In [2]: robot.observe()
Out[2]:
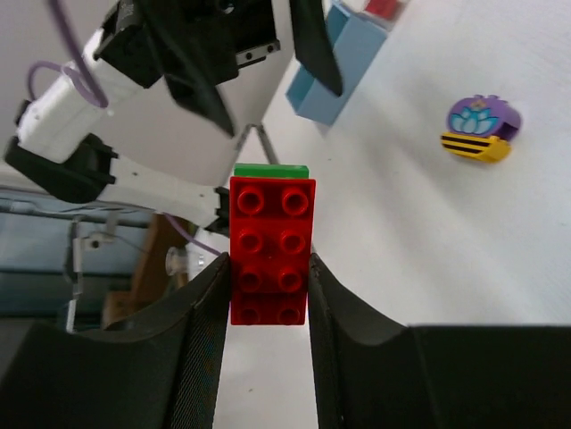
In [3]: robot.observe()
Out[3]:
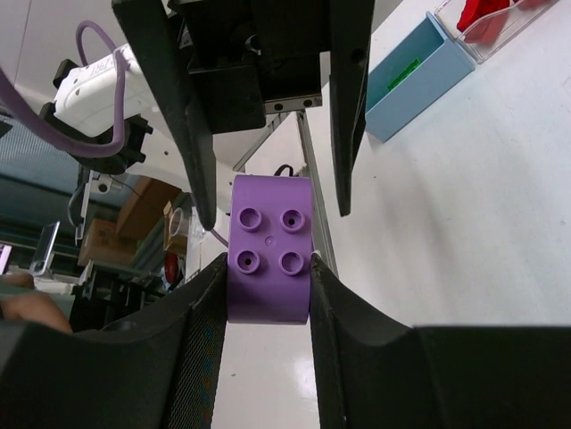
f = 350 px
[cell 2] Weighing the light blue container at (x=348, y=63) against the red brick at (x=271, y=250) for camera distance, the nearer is the red brick.
